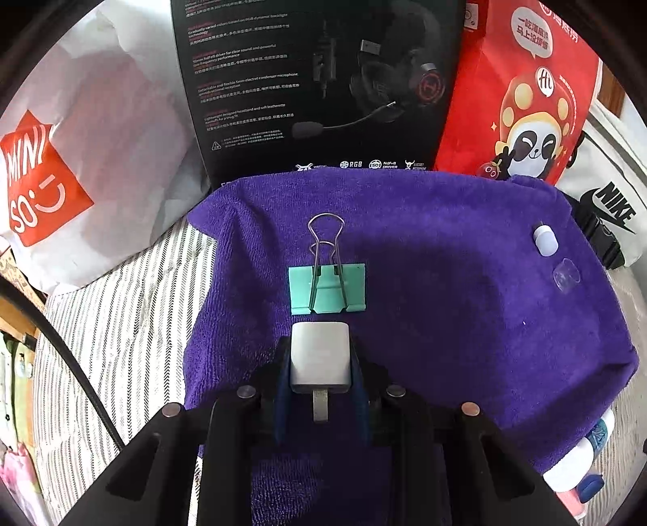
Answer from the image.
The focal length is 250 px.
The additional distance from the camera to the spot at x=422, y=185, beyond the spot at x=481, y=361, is 4.7 centimeters.
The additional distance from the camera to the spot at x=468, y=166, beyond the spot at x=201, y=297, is 3.6 centimeters.
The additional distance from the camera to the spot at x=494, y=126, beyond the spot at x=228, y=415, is 8.4 centimeters.
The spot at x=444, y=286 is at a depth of 14.7 centimeters.
